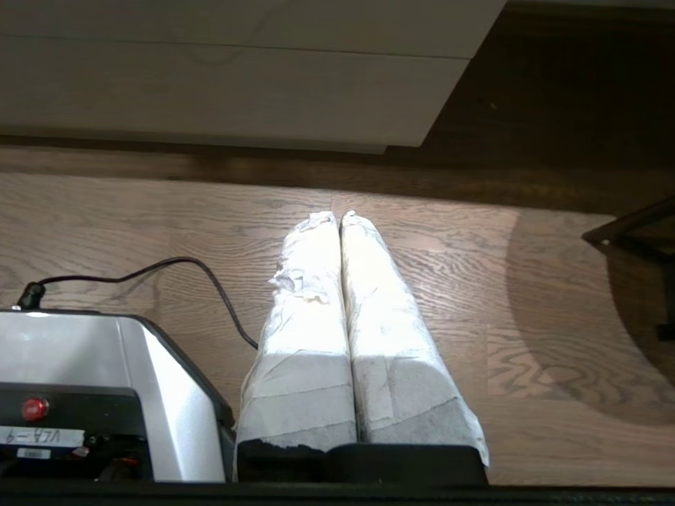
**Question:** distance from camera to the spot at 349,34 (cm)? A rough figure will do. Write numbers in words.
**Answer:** fifty-four centimetres

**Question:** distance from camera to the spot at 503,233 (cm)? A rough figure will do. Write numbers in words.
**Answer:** ninety-one centimetres

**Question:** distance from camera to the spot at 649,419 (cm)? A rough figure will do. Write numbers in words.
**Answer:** eighty-eight centimetres

